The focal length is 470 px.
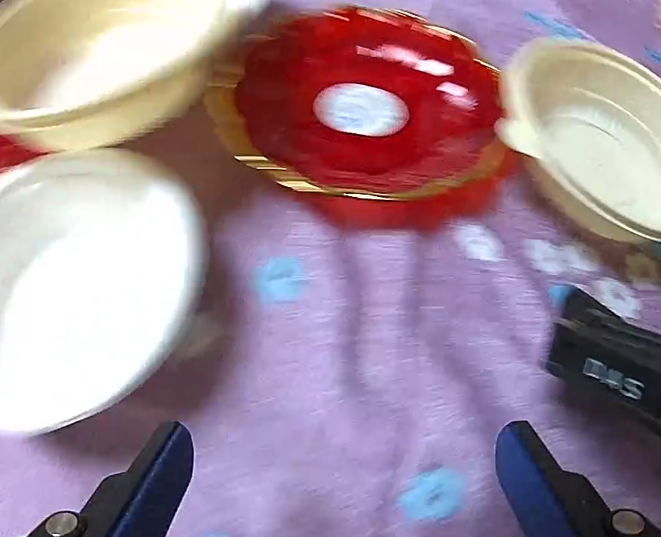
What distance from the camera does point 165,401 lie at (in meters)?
0.19

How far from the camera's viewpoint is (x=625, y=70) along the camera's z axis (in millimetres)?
240

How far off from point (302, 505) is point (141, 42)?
0.26m

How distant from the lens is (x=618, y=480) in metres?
0.17

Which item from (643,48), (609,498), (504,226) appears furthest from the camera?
(643,48)

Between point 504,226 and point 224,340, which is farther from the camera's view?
point 504,226

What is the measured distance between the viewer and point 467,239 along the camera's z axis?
233 millimetres

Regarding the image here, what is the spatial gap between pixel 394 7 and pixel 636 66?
19.0cm

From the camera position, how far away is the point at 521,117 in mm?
216

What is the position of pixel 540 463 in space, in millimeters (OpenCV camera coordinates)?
(43, 40, 83)

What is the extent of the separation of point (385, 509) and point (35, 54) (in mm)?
303

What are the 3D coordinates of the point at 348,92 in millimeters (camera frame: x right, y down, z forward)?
(11, -111, 277)

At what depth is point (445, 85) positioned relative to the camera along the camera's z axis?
0.877 feet

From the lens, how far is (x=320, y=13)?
27.7 cm

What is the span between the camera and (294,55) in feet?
0.90

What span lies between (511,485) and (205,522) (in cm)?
13.2

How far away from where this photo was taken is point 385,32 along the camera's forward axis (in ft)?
0.91

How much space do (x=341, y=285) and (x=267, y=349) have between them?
0.05m

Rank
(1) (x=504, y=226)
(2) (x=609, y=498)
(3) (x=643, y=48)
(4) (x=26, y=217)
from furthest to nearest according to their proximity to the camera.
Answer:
(3) (x=643, y=48)
(1) (x=504, y=226)
(4) (x=26, y=217)
(2) (x=609, y=498)

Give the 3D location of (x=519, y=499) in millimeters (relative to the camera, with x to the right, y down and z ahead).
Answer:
(42, 50, 87)

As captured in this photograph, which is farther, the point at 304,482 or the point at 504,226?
the point at 504,226

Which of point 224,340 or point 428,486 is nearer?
point 428,486

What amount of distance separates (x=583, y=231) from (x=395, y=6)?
0.23m
